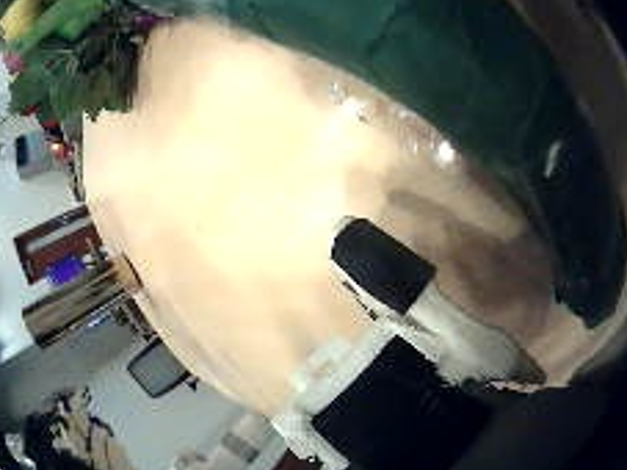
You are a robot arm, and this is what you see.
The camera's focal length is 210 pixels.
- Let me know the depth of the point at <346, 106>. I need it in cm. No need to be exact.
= 7
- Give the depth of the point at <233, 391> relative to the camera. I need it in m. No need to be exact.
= 0.39
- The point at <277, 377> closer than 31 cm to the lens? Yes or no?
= yes
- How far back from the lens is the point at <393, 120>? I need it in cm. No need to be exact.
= 7
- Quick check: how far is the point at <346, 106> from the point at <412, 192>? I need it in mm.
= 42
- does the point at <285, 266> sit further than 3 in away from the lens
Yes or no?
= yes
